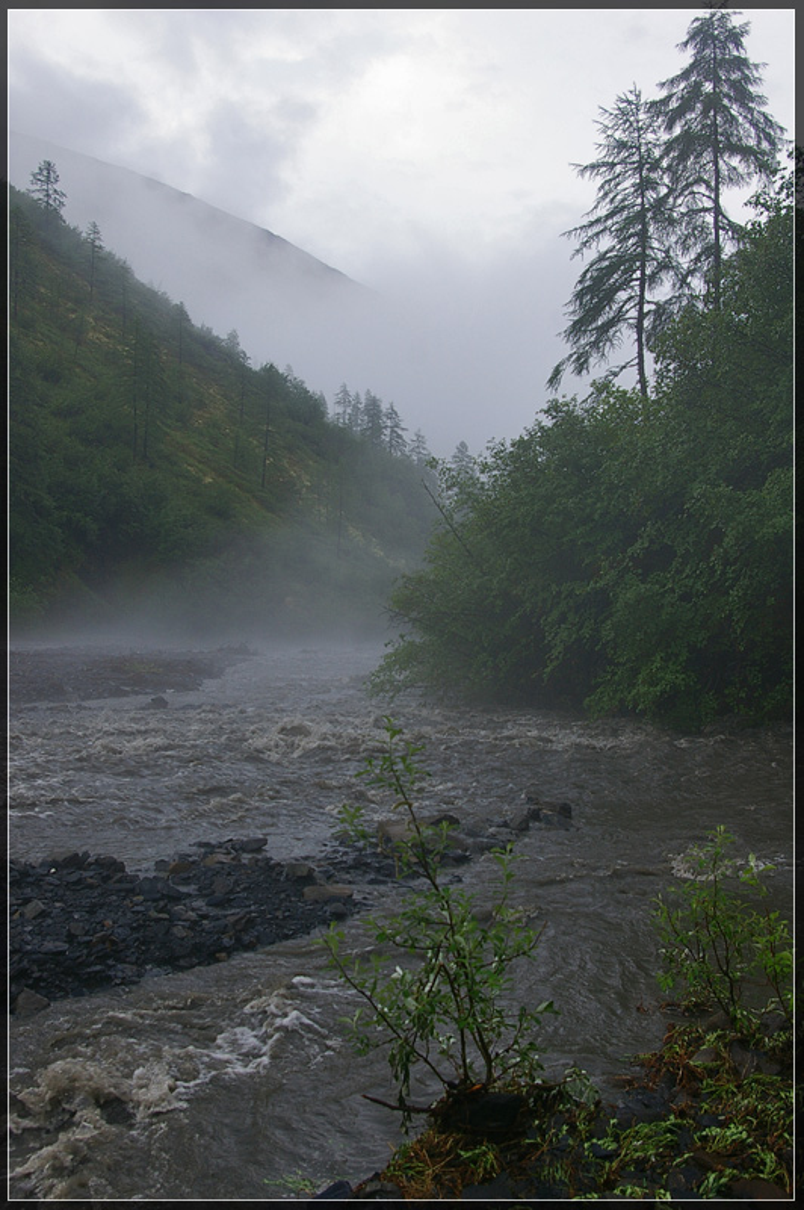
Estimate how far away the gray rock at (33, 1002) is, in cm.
530.1
